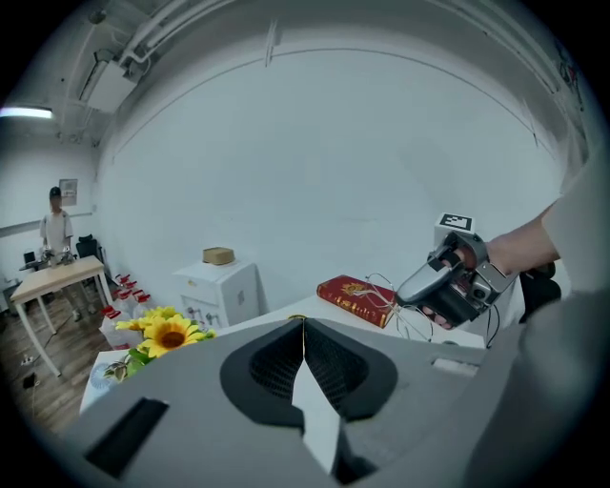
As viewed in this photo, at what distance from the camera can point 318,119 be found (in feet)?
1.860

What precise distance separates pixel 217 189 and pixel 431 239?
1.167 metres

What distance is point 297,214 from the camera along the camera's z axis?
0.675 m

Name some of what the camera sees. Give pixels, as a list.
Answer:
- glasses (393, 303)

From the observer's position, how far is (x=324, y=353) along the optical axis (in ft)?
0.252

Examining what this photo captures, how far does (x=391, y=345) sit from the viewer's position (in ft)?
0.198

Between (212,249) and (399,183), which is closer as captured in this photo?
(399,183)

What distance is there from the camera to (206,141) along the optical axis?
0.685 m

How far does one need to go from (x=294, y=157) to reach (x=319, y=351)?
28.88 inches

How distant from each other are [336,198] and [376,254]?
322 millimetres

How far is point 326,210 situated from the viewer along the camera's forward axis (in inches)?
25.47

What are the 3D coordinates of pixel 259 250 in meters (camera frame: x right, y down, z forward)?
(-0.248, 0.027, 0.749)

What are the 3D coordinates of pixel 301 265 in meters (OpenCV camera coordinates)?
(-0.023, 0.102, 0.718)

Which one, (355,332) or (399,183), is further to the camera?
(399,183)

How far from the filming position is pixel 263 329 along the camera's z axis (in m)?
0.085

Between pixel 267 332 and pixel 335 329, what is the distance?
0.043 metres

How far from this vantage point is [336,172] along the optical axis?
0.607m

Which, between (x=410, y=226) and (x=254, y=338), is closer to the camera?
(x=254, y=338)
